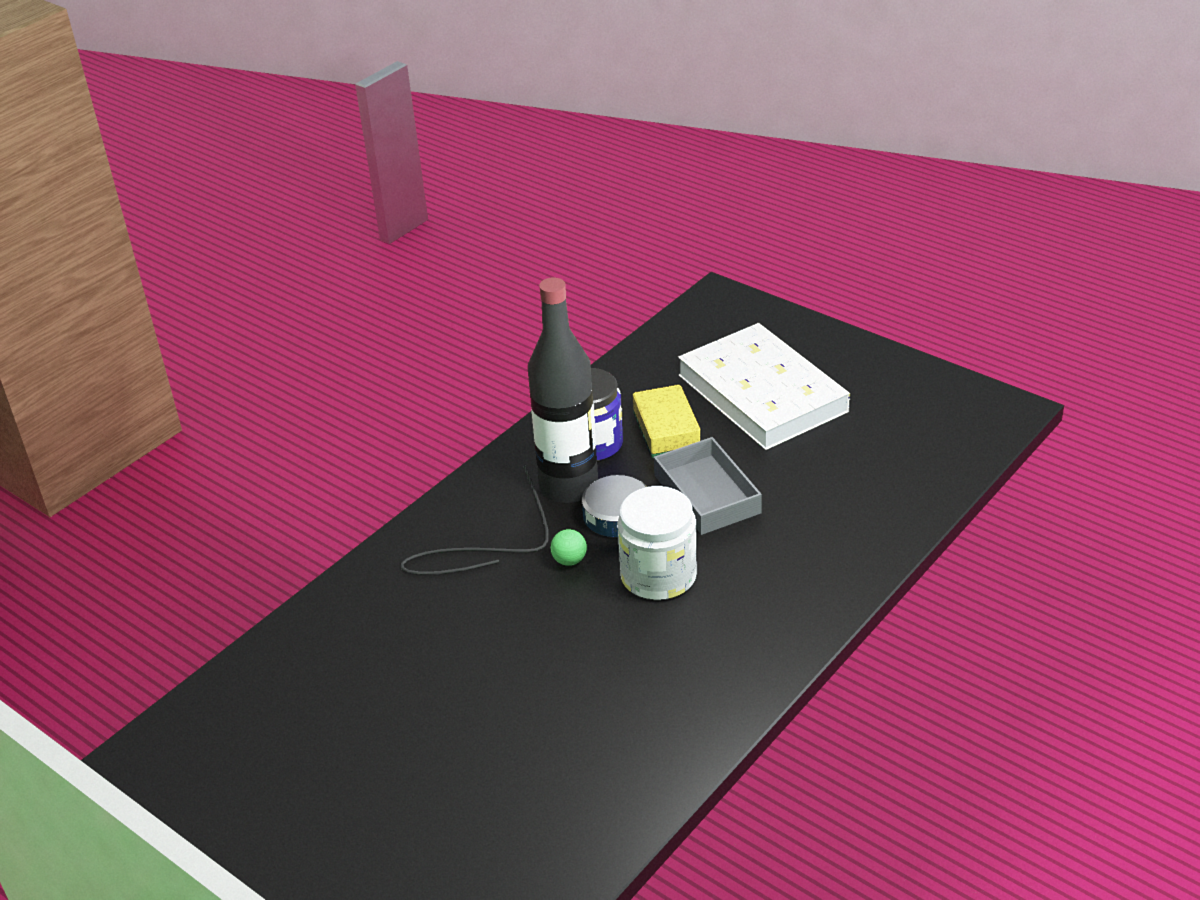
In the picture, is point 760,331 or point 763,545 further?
point 760,331

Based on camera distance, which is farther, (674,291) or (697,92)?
(697,92)

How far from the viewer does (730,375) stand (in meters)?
2.152

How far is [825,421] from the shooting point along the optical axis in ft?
6.937

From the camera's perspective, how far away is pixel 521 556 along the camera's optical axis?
76.52 inches

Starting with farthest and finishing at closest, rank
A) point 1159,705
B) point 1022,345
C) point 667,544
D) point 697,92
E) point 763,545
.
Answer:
point 697,92 → point 1022,345 → point 1159,705 → point 763,545 → point 667,544

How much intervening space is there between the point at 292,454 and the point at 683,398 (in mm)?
1687

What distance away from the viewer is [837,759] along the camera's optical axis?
2.850 m

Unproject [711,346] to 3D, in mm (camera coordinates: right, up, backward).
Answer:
(153, 142, -2205)

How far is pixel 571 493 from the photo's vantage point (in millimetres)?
2006

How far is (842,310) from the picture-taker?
3.925 meters

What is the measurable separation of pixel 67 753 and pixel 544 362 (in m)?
0.747

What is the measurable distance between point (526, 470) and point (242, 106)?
127.08 inches

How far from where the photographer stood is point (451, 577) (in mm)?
1921

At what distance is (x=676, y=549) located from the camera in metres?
1.824

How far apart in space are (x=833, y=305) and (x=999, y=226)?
57.3cm

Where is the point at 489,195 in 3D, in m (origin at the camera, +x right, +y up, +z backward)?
(-0.305, 0.703, -4.441)
